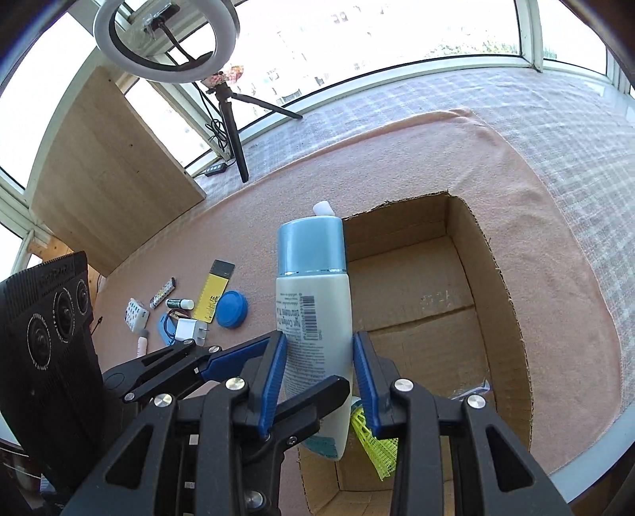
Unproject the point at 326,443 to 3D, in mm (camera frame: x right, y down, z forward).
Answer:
(5, 95, 116)

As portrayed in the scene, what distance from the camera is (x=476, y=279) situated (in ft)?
0.597

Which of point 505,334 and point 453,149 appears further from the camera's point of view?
point 453,149

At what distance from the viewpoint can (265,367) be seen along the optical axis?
90 millimetres

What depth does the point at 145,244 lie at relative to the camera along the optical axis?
0.521 meters

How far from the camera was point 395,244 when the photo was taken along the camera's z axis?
239 mm

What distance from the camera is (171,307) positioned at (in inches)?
13.83

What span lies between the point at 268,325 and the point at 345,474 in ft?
0.609

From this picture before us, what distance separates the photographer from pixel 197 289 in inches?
13.93

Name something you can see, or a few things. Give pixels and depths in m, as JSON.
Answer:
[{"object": "cardboard box", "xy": [498, 286], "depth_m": 0.144}]

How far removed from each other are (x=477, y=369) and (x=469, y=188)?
0.203 m

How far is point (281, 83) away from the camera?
40.8 cm

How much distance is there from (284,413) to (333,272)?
0.067 meters

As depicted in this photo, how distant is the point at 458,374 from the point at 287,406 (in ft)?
0.536

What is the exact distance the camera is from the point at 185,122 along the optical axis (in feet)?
1.361

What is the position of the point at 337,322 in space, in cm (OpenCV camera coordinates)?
(0.9, 2.2, 11.4)

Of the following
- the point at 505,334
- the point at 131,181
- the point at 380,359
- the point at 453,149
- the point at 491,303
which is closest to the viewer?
the point at 380,359

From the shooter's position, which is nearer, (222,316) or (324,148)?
(222,316)
